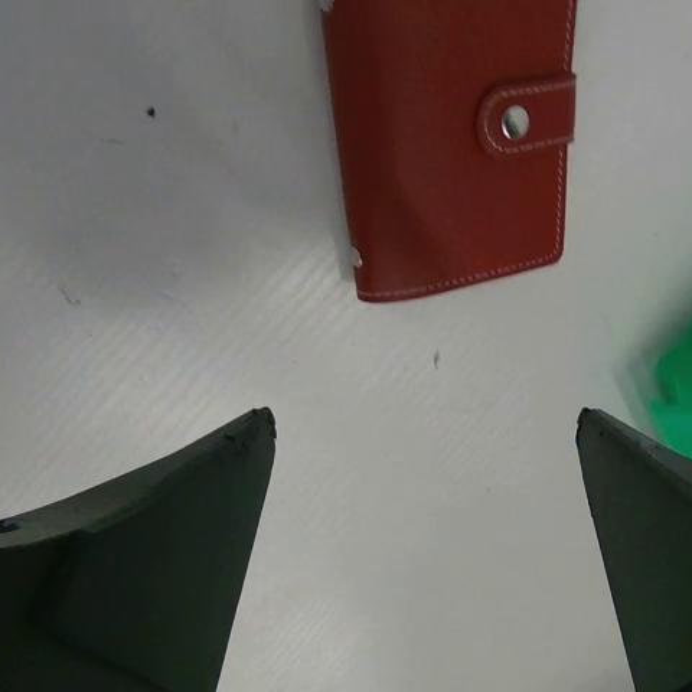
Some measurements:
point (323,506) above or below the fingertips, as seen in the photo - below
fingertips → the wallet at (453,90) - 3.8 in
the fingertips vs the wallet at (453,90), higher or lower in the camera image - lower
